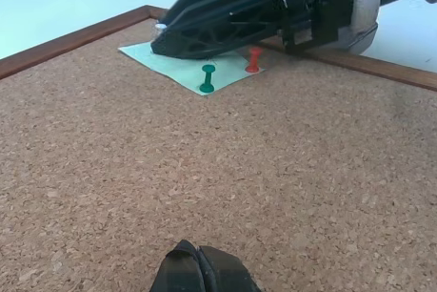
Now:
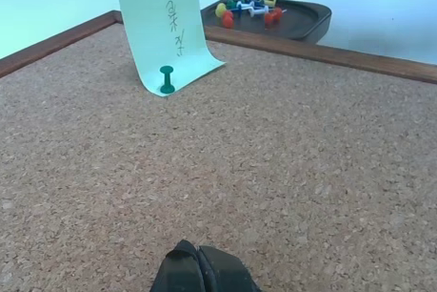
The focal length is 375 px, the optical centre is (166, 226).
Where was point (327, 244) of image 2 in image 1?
[377, 254]
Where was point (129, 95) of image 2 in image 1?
[168, 92]
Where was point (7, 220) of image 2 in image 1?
[52, 209]
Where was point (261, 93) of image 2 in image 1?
[301, 99]
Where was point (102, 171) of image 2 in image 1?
[146, 165]
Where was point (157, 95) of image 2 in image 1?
[197, 94]
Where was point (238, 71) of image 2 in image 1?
[276, 75]
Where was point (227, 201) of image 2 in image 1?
[274, 205]
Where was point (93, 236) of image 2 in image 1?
[142, 230]
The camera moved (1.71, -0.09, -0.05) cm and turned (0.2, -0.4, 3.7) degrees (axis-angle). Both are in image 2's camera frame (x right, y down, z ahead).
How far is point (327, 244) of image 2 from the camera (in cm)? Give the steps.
Same point in image 1: (377, 254)
Lens distortion: small
Corrected for the turn = (377, 254) rotated by (-0.2, 0.4, -3.7) degrees = (382, 242)
Disparity in x = 382 - 327 = 55 px
Pixels from centre = 382 - 166 = 216 px
Depth = (focal length · move right - pixels from centre · move ahead) / disparity = (375 · 1.71 - 216 · (-0.05)) / 55 = (641.25 - (-10.8)) / 55 = 652.05 / 55 = 11.9 cm
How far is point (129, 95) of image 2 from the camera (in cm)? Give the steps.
Same point in image 1: (168, 92)
Lens distortion: small
Corrected for the turn = (168, 92) rotated by (-0.2, 0.4, -3.7) degrees = (162, 94)
Disparity in x = 162 - 129 = 33 px
Pixels from centre = 162 - 166 = -4 px
Depth = (focal length · move right - pixels from centre · move ahead) / disparity = (375 · 1.71 - (-4) · (-0.05)) / 33 = (641.25 - 0.2) / 33 = 641.05 / 33 = 19.4 cm
